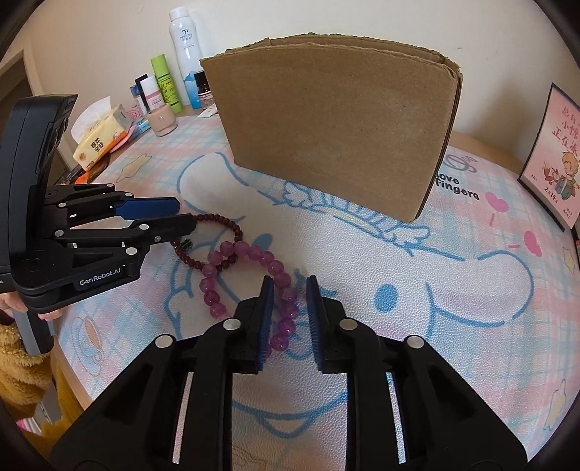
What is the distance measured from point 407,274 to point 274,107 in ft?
0.467

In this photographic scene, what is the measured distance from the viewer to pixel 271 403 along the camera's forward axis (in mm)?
90

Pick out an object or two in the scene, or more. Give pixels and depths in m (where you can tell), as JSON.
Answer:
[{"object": "tall open cardboard box", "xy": [334, 127], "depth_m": 0.125}, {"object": "dark red bracelet", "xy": [218, 219]}, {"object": "tissue pack", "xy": [102, 138]}, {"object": "pink book", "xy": [558, 152]}, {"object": "purple bracelet", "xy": [254, 250]}]

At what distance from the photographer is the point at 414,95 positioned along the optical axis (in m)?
0.082

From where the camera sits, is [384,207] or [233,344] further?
[384,207]

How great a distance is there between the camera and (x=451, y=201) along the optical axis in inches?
6.35

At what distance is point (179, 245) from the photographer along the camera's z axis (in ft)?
0.531

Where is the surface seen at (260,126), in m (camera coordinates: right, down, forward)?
(-0.022, -0.079, 0.159)

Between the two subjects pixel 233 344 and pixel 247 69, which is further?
pixel 247 69

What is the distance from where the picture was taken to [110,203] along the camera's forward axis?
13.5 centimetres

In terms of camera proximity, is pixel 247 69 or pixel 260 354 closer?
pixel 260 354

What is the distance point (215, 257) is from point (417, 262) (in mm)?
136

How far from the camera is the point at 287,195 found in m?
0.184

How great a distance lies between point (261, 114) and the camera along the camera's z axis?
148mm

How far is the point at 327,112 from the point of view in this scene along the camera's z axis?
0.390ft

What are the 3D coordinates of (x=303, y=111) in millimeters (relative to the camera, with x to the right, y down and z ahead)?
(10, -74, 128)

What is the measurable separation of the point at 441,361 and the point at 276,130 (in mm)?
167

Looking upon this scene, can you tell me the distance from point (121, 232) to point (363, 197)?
0.165 m
